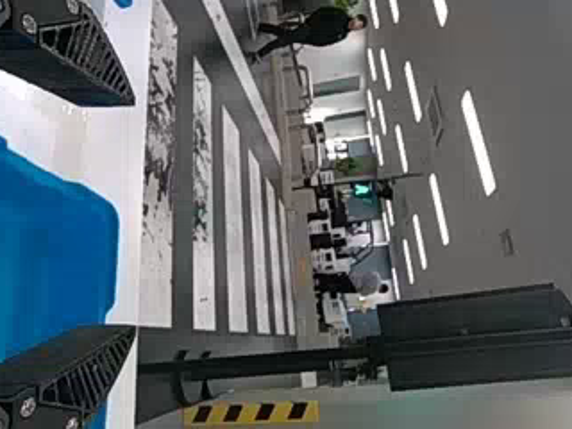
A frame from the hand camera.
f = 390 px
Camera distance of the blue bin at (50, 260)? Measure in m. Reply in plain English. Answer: Somewhere near 0.42 m.
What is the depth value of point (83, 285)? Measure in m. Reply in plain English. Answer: I'd estimate 0.42 m.
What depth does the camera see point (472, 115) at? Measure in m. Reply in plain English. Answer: 4.53 m from the camera.
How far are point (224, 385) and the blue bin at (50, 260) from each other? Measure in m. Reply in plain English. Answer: The distance is about 2.78 m.
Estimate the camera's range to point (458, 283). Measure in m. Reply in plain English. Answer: Point (458, 283) sits about 6.17 m away.
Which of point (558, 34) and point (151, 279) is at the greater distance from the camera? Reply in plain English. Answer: Probably point (558, 34).
